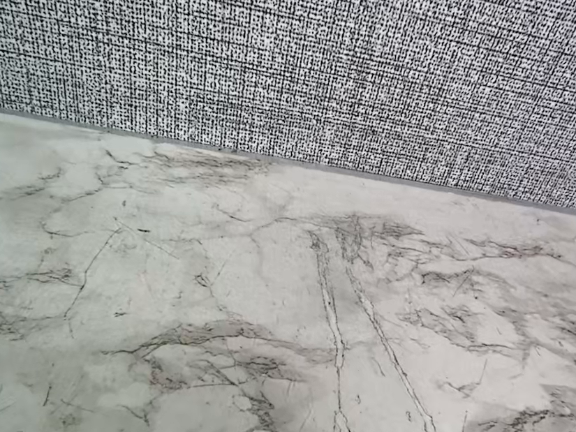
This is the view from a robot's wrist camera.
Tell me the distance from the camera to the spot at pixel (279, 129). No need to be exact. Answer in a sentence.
It's about 48 centimetres away.

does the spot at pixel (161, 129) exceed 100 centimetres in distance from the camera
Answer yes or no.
no

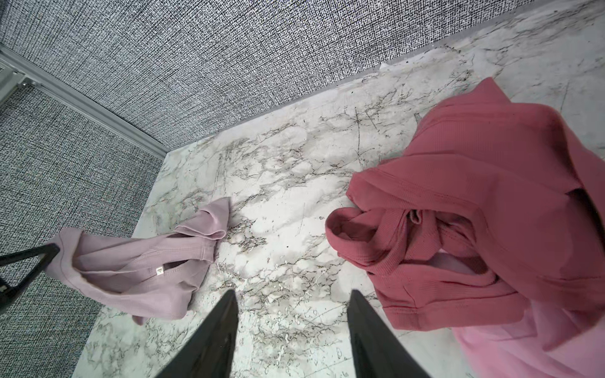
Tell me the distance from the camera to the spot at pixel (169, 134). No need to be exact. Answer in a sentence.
It's about 76 centimetres away.

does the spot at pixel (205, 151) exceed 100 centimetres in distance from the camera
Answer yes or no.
no

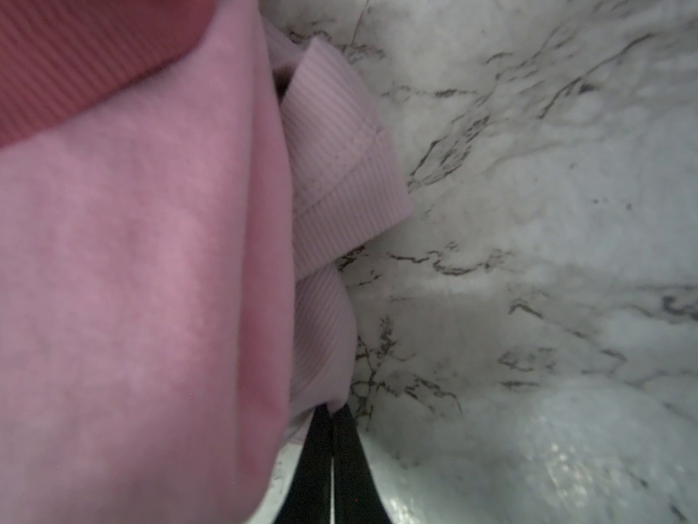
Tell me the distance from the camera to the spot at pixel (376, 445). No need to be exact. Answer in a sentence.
It's about 10 centimetres away.

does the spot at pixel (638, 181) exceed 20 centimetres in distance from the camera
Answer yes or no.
no

